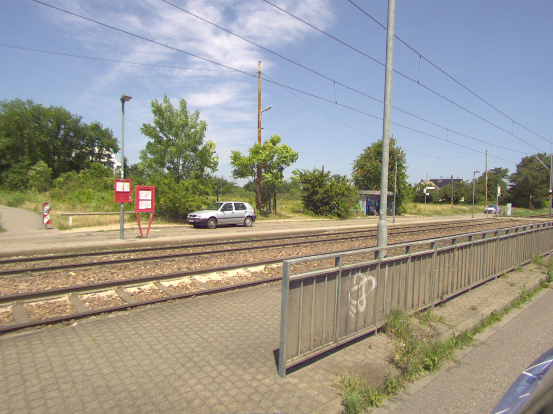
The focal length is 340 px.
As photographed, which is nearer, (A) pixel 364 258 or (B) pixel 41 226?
(A) pixel 364 258

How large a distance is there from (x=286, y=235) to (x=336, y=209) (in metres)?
15.0

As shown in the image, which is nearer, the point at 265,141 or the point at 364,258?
the point at 364,258

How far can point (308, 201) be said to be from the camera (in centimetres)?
3075

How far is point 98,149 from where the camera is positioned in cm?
6063

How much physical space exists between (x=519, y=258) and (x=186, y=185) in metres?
15.6

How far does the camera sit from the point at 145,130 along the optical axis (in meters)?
20.0

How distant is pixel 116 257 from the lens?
8.83 meters

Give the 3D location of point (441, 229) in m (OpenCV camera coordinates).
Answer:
(9.46, 1.22, 20.25)

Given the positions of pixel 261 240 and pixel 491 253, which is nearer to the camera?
pixel 491 253

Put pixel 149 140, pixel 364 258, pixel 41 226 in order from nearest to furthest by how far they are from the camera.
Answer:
1. pixel 364 258
2. pixel 41 226
3. pixel 149 140

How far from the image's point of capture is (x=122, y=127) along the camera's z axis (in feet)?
36.0

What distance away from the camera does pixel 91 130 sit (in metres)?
58.9

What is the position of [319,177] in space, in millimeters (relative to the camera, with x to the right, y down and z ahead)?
(3650, -2406, 29608)

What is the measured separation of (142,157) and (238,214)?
23.4 ft

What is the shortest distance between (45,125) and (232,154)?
44.1 metres

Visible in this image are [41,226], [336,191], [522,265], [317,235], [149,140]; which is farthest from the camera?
[336,191]

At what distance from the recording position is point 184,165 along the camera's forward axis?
21068 mm

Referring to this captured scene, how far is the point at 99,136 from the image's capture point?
58535 millimetres

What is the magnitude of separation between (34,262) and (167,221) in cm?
1155

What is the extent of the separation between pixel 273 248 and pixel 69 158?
65.2 m

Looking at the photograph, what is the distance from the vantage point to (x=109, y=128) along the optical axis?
195 feet

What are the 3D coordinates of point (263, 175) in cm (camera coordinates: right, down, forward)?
(-99, -230, 2551)
